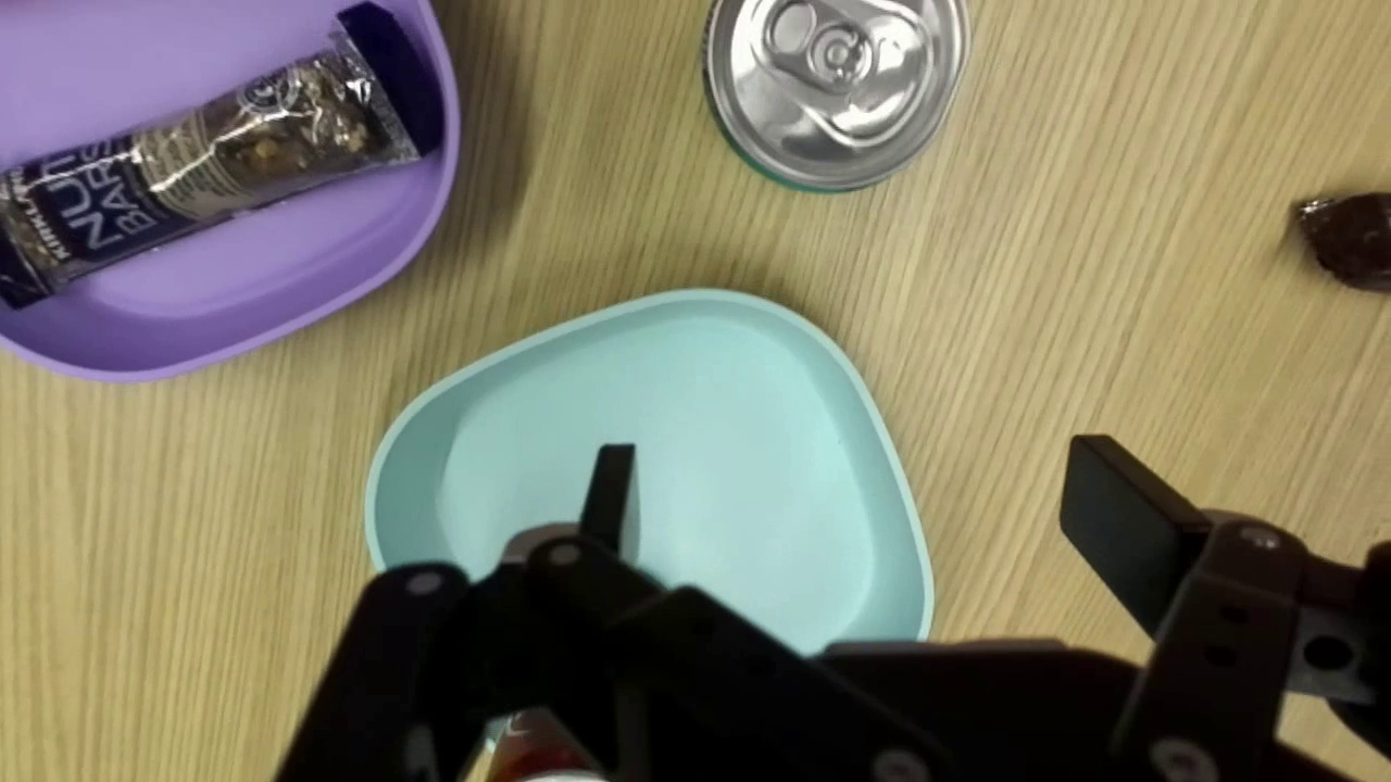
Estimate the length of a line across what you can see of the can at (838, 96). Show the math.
True size ≈ 5.2 cm
Edge pixels: (707, 96), (953, 96)
Size in pixels = 953 − 707 = 246 px
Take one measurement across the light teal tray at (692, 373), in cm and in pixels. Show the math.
True size ≈ 17.3 cm
Edge pixels: (413, 402), (911, 500)
Size in pixels = √((911 − 413)² + (500 − 402)²) = 508 px
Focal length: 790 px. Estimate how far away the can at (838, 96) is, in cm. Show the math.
Depth = focal length × true size ÷ size in pixels = 790 × 5.2 ÷ 246 = 16.7 cm
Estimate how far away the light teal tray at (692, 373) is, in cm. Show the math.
Depth = focal length × true size ÷ size in pixels = 790 × 17.3 ÷ 508 = 26.9 cm
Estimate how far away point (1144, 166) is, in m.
0.274
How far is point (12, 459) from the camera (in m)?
0.298
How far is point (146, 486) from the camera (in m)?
0.302
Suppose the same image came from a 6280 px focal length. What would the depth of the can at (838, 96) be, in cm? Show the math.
Depth = focal length × true size ÷ size in pixels = 6280 × 5.2 ÷ 246 = 132.7 cm
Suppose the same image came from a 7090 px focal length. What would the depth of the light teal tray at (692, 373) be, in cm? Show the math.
Depth = focal length × true size ÷ size in pixels = 7090 × 17.3 ÷ 508 = 241.5 cm
